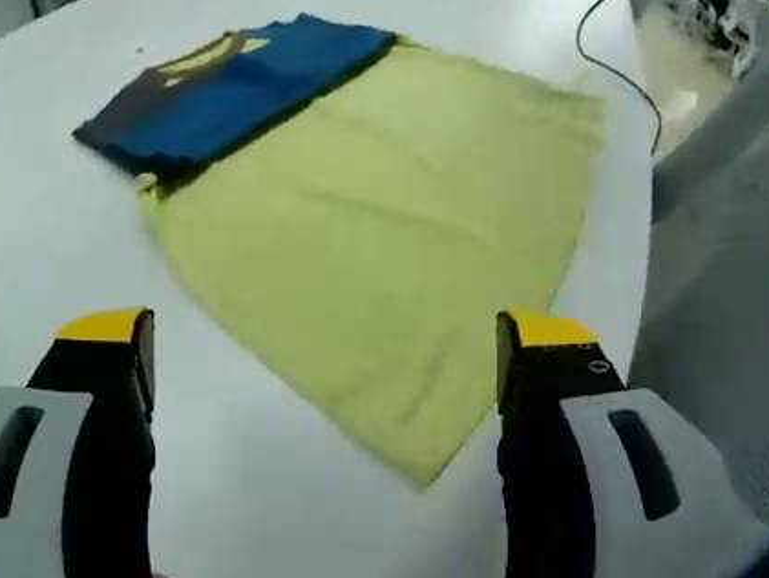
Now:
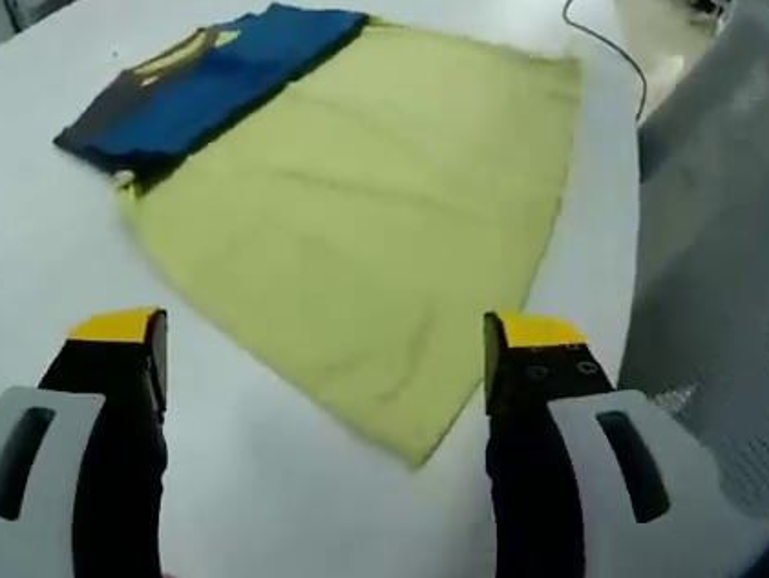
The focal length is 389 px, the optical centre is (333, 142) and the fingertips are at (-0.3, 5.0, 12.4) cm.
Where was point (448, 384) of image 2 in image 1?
[461, 407]
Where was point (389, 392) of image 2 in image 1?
[401, 413]
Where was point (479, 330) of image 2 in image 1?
[492, 332]
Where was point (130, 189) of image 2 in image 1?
[152, 192]
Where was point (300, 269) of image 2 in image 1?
[320, 287]
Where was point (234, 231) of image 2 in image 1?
[257, 243]
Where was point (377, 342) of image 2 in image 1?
[390, 364]
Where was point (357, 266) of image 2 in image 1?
[376, 288]
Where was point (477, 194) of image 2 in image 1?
[496, 224]
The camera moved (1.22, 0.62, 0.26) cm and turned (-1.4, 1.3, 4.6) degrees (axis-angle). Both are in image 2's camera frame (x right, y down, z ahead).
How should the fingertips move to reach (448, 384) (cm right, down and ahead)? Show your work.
In image 1: (461, 407)
Lens distortion: too large to triangulate
Depth ≈ 14.1 cm
Right of the camera ≈ 5.0 cm
Down from the camera ≈ 10.6 cm
From the fingertips = (right, down, depth) − fingertips = (5.0, 10.6, 14.1) − (-0.3, 5.0, 12.4) = (5.3, 5.6, 1.7) cm
Between the fingers? no
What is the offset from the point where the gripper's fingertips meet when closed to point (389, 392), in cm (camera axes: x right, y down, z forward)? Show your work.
In image 1: (401, 413)
Lens distortion: too large to triangulate
Depth ≈ 14.1 cm
Right of the camera ≈ 2.4 cm
Down from the camera ≈ 10.7 cm
From the fingertips = (right, down, depth) − fingertips = (2.4, 10.7, 14.1) − (-0.3, 5.0, 12.4) = (2.7, 5.7, 1.7) cm
Between the fingers? no
